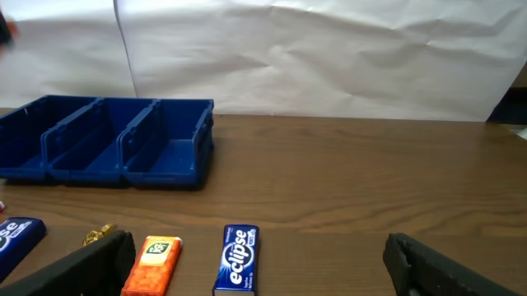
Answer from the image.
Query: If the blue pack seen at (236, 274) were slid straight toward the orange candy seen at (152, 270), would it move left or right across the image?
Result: left
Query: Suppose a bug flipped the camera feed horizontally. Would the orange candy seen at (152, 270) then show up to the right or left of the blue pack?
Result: right
